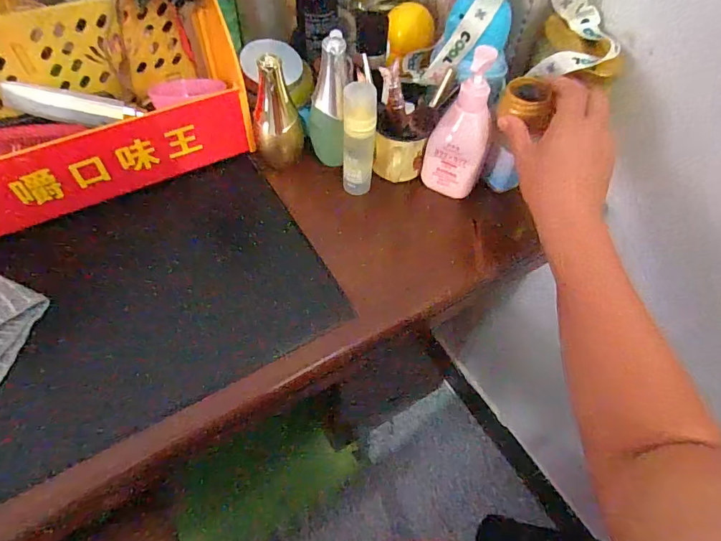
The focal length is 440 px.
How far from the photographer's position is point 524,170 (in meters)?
0.429

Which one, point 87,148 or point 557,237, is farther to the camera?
point 87,148

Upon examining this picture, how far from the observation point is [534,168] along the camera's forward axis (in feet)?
1.371

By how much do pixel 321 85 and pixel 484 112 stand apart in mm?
179

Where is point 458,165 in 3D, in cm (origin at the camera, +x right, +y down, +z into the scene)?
(11.1, -11.9, 49.9)

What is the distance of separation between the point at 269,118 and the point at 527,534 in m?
0.508

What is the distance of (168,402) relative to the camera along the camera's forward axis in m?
0.502

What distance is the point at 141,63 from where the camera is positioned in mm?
519

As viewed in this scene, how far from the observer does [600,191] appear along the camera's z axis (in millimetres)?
393

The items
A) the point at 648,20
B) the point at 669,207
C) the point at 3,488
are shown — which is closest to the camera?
the point at 3,488

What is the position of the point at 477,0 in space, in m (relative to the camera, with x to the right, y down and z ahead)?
(0.119, -0.273, 0.445)

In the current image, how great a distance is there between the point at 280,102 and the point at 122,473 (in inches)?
17.00

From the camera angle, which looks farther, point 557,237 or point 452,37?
point 452,37

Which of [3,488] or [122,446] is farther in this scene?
[122,446]

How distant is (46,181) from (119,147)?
79 mm

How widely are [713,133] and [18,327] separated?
683 millimetres

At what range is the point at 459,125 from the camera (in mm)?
477

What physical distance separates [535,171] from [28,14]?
1.726 feet

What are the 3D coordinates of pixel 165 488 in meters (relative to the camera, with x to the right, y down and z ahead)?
(-0.213, 0.238, 0.480)

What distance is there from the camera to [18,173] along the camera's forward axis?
444 millimetres

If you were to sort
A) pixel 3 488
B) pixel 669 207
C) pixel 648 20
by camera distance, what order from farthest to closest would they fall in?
1. pixel 669 207
2. pixel 648 20
3. pixel 3 488

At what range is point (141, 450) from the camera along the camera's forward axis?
0.479 meters

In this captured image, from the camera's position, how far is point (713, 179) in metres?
0.433
